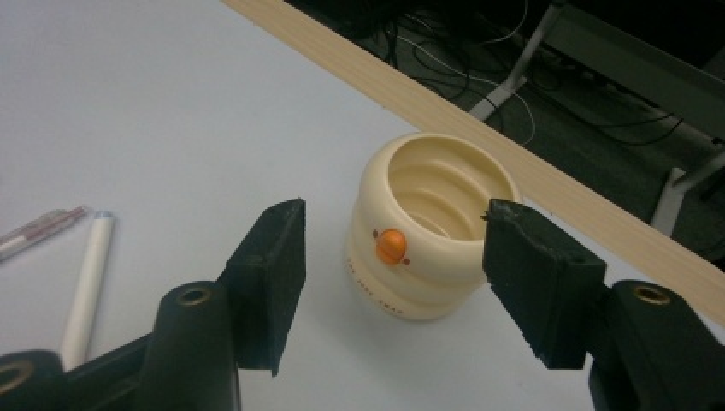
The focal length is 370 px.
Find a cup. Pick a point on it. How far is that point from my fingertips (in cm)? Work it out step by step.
Where the fingertips would meet: at (390, 233), depth: about 11.2 cm
Cup: at (423, 235), depth: about 19.3 cm
Forward = object depth - fingertip depth = 19.3 - 11.2 = 8.1 cm
Right of the fingertips: about 2.3 cm
Down from the fingertips: about 0.7 cm
Total distance = sqrt(forward^2 + right^2 + down^2) = sqrt(8.1^2 + 2.3^2 + 0.7^2) = 8.4 cm
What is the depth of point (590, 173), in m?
1.400
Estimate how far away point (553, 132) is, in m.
1.504
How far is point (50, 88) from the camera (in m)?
0.331
